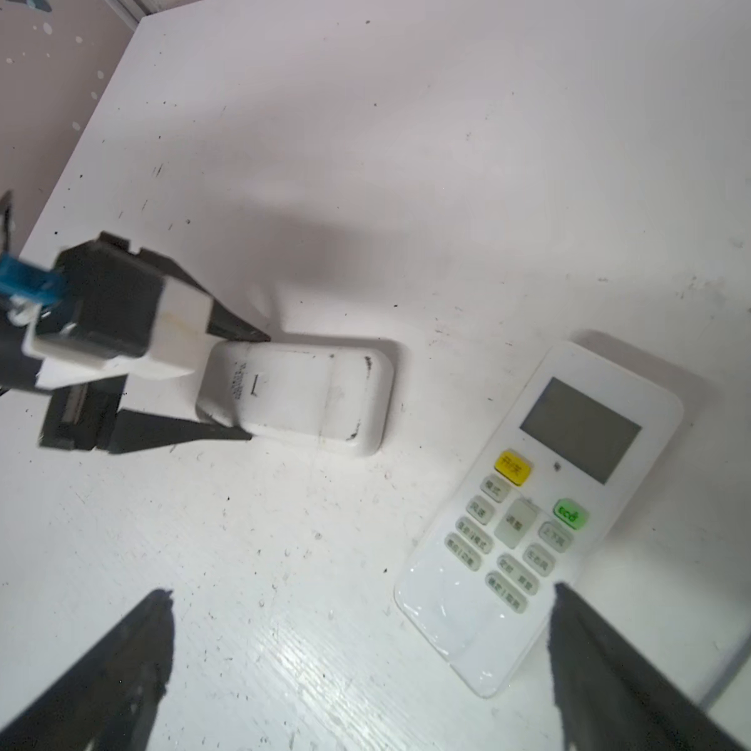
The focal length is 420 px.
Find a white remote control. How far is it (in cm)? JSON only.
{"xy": [579, 439], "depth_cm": 16.7}
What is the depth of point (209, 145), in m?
0.396
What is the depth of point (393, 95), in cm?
29.6
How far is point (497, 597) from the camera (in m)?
0.164
